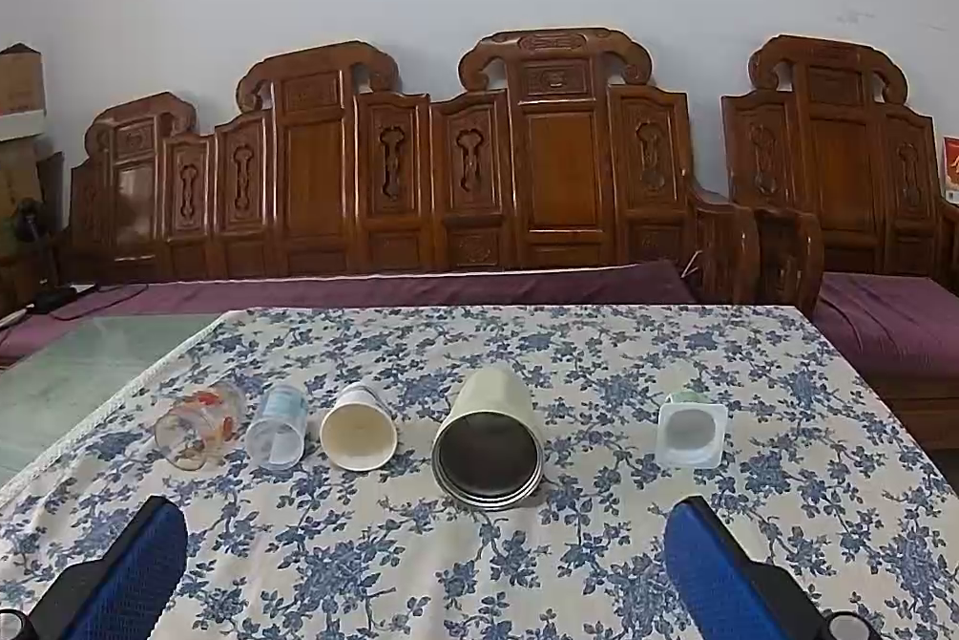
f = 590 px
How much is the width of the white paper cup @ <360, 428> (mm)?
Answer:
Around 73 mm across.
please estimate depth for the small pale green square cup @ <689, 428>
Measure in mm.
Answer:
488 mm.
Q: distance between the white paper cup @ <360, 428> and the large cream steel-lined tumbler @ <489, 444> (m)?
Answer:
Somewhere around 0.128 m.
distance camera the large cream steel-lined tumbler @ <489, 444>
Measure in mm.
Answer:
483 mm, roughly.
